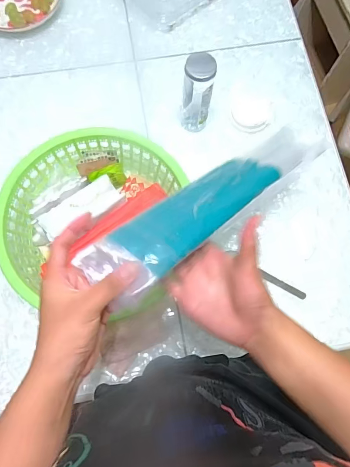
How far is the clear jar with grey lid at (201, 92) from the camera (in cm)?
64.9
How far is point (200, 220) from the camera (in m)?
0.393
